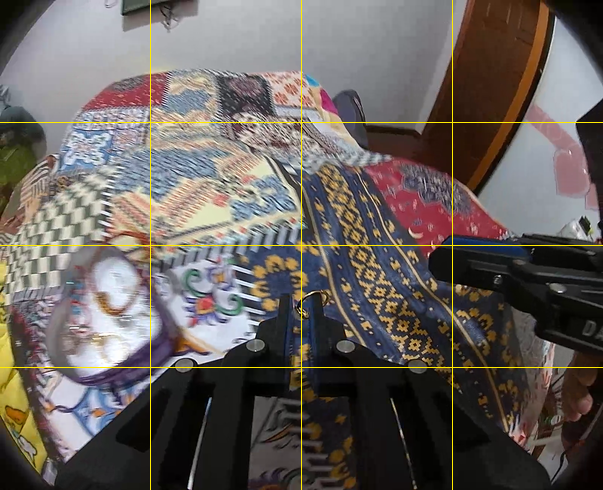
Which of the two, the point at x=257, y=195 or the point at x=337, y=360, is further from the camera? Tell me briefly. The point at x=257, y=195, I'd say.
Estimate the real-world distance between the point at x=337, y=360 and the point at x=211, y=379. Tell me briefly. About 4.5cm.
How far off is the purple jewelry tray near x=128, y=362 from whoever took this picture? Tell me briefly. 8.7cm from the camera.
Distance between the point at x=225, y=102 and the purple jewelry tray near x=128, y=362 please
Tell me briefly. Approximately 55.9cm.
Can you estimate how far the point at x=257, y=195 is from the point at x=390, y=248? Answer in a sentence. My estimate is 12.7cm.
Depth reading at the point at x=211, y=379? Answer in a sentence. The camera is 6.4cm from the point at x=211, y=379.
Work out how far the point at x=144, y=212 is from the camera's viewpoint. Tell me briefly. Estimated at 15.9cm.
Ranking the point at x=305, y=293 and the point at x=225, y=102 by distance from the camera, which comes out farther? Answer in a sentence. The point at x=225, y=102 is deeper.
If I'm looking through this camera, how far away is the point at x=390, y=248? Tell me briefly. About 20.1cm from the camera.
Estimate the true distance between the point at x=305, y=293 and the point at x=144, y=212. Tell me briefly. About 14.8cm.
